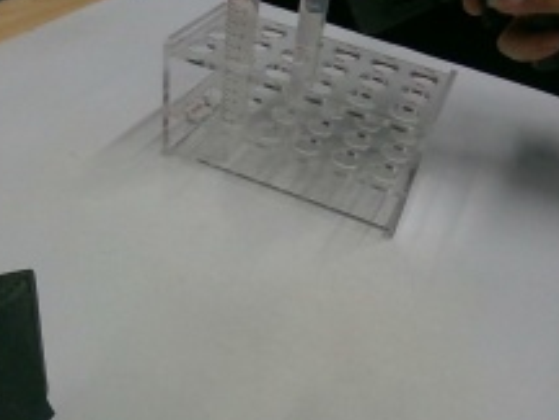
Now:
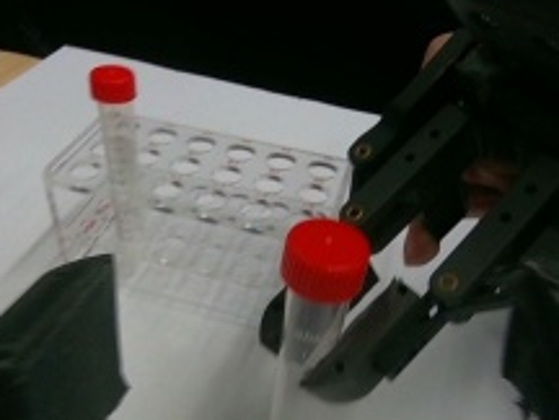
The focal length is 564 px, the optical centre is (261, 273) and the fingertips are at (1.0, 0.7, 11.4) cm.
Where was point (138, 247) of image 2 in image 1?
[240, 130]
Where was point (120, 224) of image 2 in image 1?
[226, 108]
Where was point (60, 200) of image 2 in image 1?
[175, 74]
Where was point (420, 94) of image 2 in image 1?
out of view
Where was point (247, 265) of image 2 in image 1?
[340, 158]
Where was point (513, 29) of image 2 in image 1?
out of view
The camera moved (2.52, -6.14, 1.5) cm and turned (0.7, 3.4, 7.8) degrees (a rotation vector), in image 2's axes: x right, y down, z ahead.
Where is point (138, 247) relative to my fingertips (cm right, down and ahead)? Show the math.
Match in image 1: (240, 130)
Lens distortion: small
With the camera's turn undone = (240, 130) rotated by (-0.7, -3.4, -7.8) degrees = (188, 143)
Shift in y = 143 - 247 = -104 px
Pixels from centre = 143 - 273 = -130 px
Depth = (focal length * move down - pixels from centre * move ahead) / shift = (564 * (-6.14) - (-130) * 1.5) / (-104) = (-3462.96 - (-195)) / (-104) = -3267.96 / (-104) = 31.4 cm
Right of the camera = (x - centre x) * depth / focal length = (138 - 261) * 31.4 / 564 = -6.8 cm
Down from the camera = (y - centre y) * depth / focal length = (247 - 273) * 31.4 / 564 = -1.4 cm
Offset = (right, down, depth) - fingertips = (-6.8, -1.4, 31.4) - (1.0, 0.7, 11.4) = (-7.8, -2.1, 20.0) cm
Is that point where the fingertips would close? no
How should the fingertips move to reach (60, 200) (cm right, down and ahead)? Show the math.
Match in image 1: (175, 74)
Lens distortion: small
With the camera's turn undone = (175, 74) rotated by (-0.7, -3.4, -7.8) degrees = (115, 95)
Shift in y = 95 - 200 = -105 px
Pixels from centre = 95 - 273 = -178 px
Depth = (focal length * move down - pixels from centre * move ahead) / shift = (564 * (-6.14) - (-178) * 1.5) / (-105) = (-3462.96 - (-267)) / (-105) = -3195.96 / (-105) = 30.4 cm
Right of the camera = (x - centre x) * depth / focal length = (60 - 261) * 30.4 / 564 = -10.8 cm
Down from the camera = (y - centre y) * depth / focal length = (200 - 273) * 30.4 / 564 = -3.9 cm
Offset = (right, down, depth) - fingertips = (-10.8, -3.9, 30.4) - (1.0, 0.7, 11.4) = (-11.8, -4.6, 19.0) cm
Is that point where the fingertips would close? no
